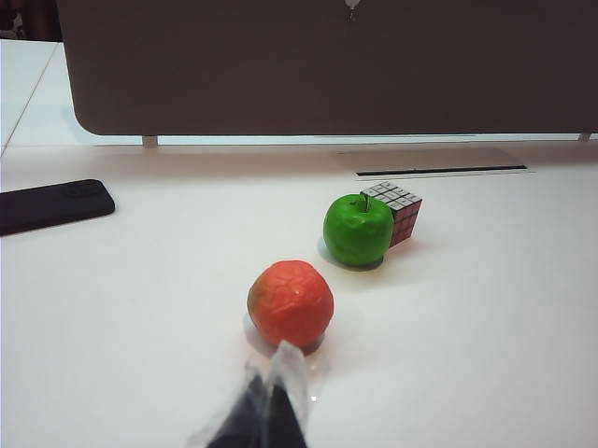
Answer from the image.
How far should I advance the hand so its fingertips are level with the green apple at (x=357, y=231)? Answer in a sentence.

The green apple at (x=357, y=231) is 32.7 cm ahead.

Sideways move to line up with the green apple at (x=357, y=231), please. Tell me briefly.

Looks like 6.0 cm to the right.

Under 10 cm from my fingertips to the orange-red fruit at (x=291, y=302)? Yes or no?

No

